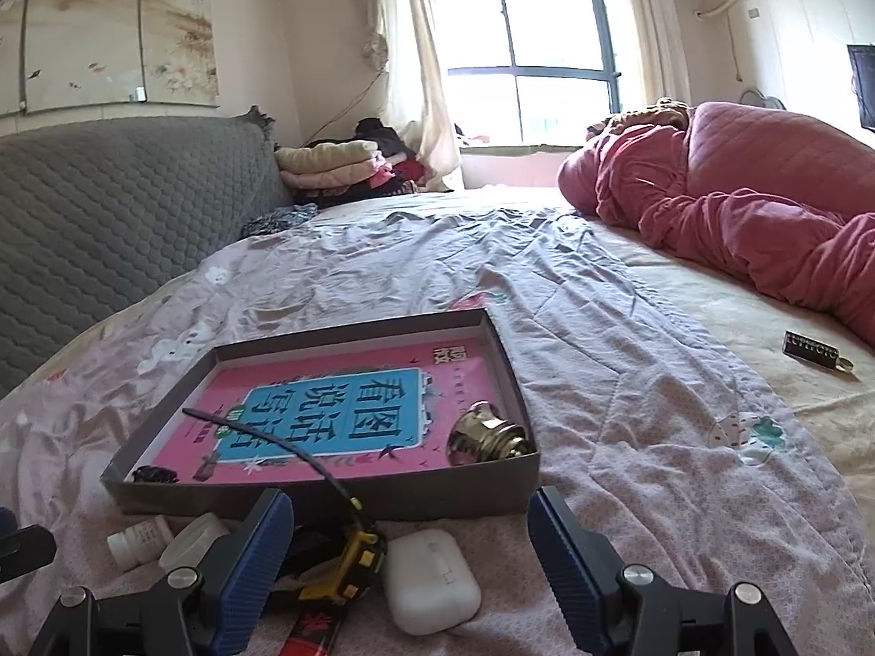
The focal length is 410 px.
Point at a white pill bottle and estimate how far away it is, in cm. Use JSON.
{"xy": [137, 540], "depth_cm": 20.9}
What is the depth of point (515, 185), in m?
2.634
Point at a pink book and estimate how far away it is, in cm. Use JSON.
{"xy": [298, 400], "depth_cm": 35.1}
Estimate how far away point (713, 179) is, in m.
0.596
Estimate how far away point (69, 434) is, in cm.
35.1
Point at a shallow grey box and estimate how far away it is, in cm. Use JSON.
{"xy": [458, 502], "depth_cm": 22.0}
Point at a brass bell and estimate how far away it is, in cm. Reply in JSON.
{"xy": [488, 440], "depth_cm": 21.6}
